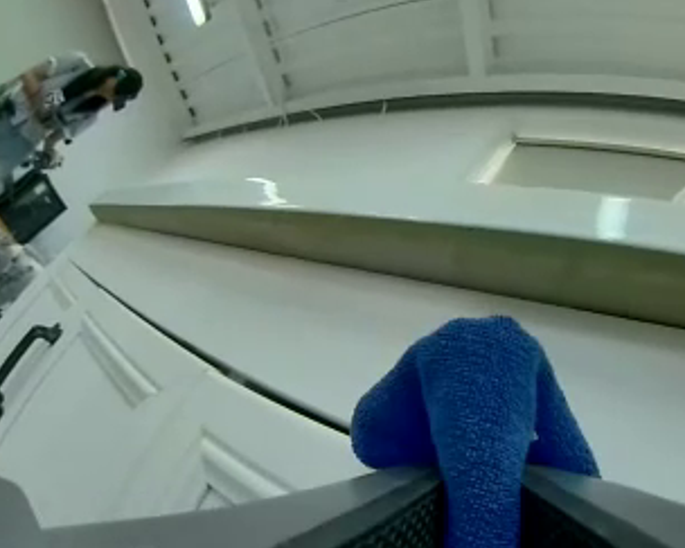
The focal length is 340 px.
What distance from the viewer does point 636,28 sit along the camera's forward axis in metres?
1.095

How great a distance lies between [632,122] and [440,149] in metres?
1.067

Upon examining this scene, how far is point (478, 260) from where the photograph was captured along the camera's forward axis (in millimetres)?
164

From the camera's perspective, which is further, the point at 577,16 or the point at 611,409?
the point at 577,16

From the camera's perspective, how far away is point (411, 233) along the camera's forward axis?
0.184 meters

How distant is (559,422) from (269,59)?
3.545 m

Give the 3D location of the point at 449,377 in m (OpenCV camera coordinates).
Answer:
(0.030, 0.030, 0.093)

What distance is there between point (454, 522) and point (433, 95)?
241.9 centimetres

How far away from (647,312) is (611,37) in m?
2.080

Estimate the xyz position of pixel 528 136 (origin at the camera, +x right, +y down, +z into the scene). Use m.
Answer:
(1.005, -0.827, 1.682)

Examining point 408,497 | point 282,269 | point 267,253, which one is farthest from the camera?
point 267,253

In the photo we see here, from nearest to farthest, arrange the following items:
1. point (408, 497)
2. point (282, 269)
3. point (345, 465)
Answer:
point (408, 497), point (345, 465), point (282, 269)

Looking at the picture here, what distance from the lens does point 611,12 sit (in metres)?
1.144

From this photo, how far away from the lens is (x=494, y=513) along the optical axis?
0.231 feet

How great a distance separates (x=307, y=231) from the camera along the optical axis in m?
0.244

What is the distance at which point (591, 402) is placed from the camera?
0.106 meters

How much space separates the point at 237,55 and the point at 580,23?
2992 millimetres

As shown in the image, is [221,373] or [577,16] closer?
[221,373]

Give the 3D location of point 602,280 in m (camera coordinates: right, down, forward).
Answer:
(0.115, 0.002, 0.123)

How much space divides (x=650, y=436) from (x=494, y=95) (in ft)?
7.279

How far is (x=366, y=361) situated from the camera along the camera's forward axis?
0.172 m

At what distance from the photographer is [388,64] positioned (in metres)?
2.327
